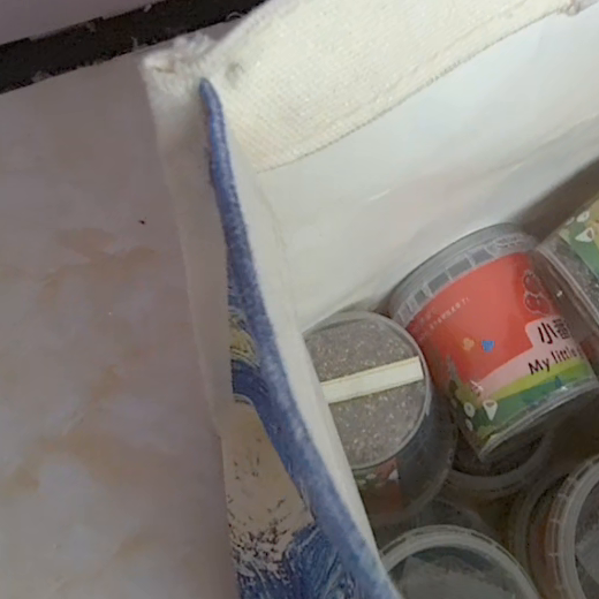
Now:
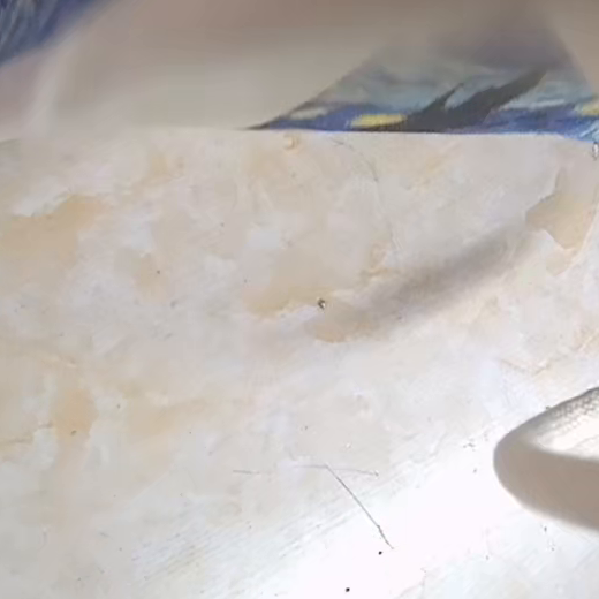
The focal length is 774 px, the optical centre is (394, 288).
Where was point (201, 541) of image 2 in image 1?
out of view
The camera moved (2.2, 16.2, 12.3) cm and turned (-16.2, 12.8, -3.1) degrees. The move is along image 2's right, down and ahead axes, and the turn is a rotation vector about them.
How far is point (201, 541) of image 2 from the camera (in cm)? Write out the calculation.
In image 1: out of view, so can't triangulate
Depth by eye ~ 27.3 cm
